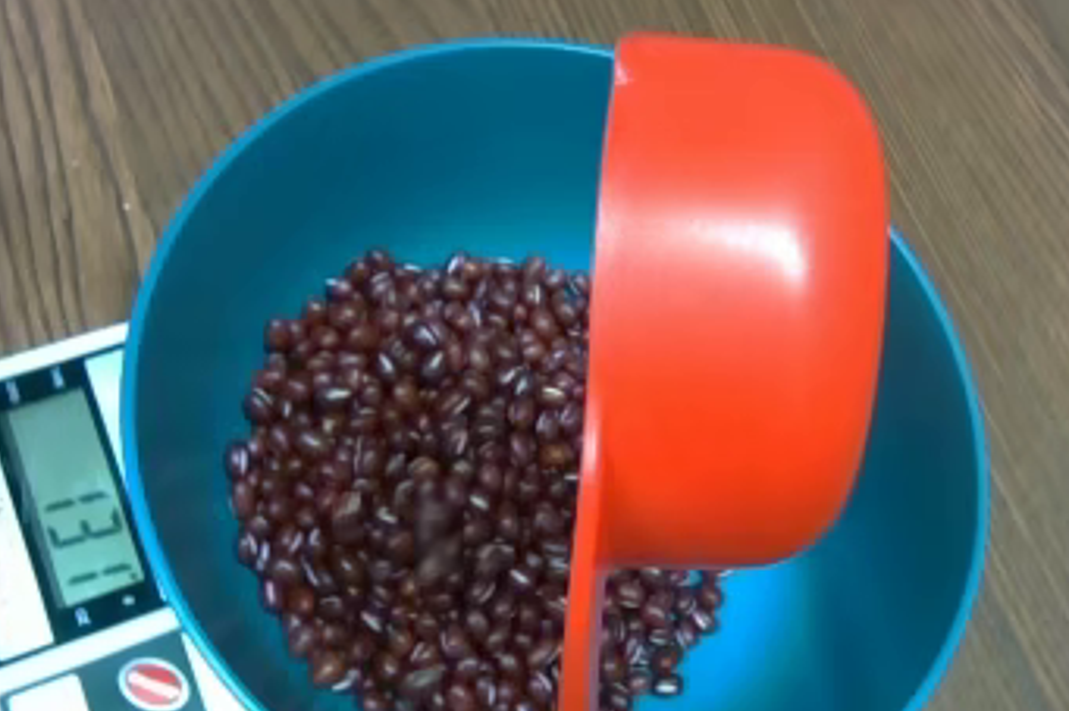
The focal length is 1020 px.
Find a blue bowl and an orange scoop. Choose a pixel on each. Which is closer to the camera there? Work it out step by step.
Blue bowl: at (431, 155), depth ≈ 23.4 cm
Orange scoop: at (744, 170), depth ≈ 9.9 cm
Depths: 9.9 < 23.4
Answer: orange scoop
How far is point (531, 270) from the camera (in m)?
0.26
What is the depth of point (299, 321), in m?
0.23
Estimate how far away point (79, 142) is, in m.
0.29
